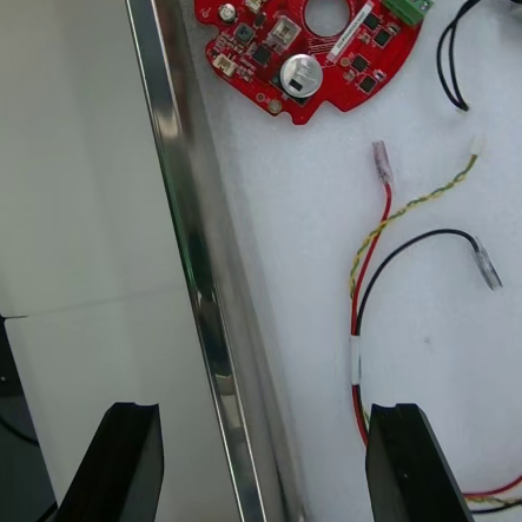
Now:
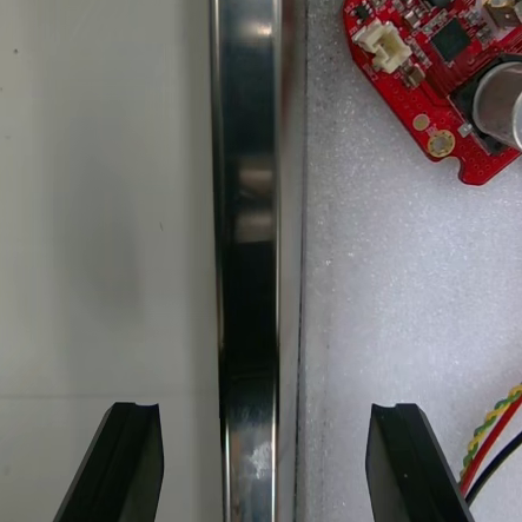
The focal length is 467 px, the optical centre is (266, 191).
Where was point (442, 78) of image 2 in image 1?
[263, 73]
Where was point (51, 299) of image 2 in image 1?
[103, 238]
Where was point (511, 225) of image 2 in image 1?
[333, 143]
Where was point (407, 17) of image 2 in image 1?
[235, 49]
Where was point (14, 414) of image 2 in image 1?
[93, 315]
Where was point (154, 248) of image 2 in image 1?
[151, 197]
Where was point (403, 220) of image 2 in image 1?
[273, 152]
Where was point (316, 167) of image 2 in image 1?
[218, 132]
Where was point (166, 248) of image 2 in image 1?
[157, 196]
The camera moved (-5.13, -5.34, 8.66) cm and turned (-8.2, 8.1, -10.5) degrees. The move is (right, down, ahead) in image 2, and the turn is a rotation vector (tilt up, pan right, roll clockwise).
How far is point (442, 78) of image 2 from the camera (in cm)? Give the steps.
Same point in image 1: (263, 73)
Lens distortion: small
Without the rotation = (263, 73) rotated by (8.2, -8.1, 10.5) degrees = (224, -7)
Disparity in x = 224 - 442 = -218 px
Pixels from centre = 224 - 266 = -42 px
Depth = (focal length × move right - pixels from centre × move ahead) / disparity = (467 × (-5.13) - (-42) × 8.66) / (-218) = (-2395.71 - (-363.72)) / (-218) = -2031.99 / (-218) = 9.3 cm
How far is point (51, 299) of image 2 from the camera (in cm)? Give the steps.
Same point in image 1: (103, 238)
Lens distortion: small
Without the rotation = (103, 238) rotated by (8.2, -8.1, 10.5) degrees = (25, 133)
Disparity in y = 133 - 299 = -166 px
Pixels from centre = 133 - 191 = -58 px
Depth = (focal length × move down - pixels from centre × move ahead) / disparity = (467 × (-5.34) - (-58) × 8.66) / (-166) = (-2493.78 - (-502.28)) / (-166) = -1991.5 / (-166) = 12.0 cm
